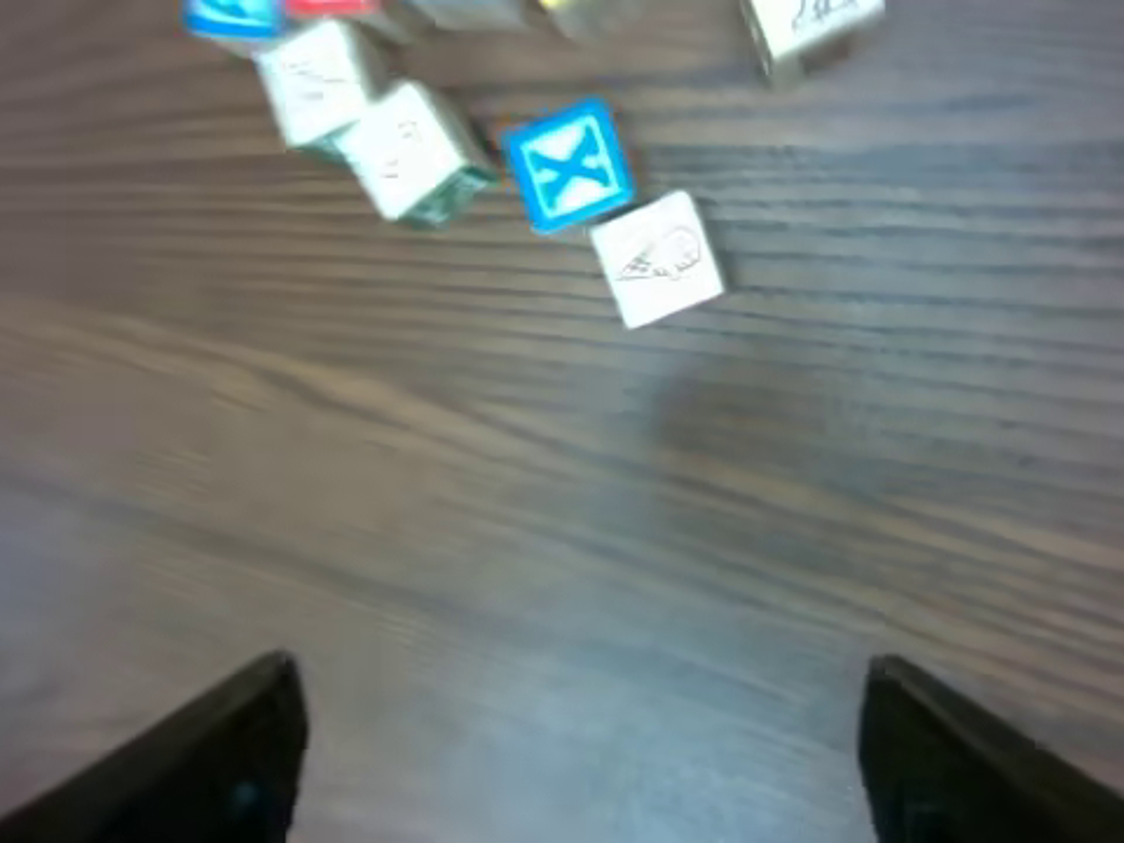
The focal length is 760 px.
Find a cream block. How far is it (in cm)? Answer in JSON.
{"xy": [659, 258], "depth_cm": 20.8}
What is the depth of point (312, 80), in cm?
22.5
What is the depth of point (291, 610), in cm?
28.8
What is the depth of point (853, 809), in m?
0.246
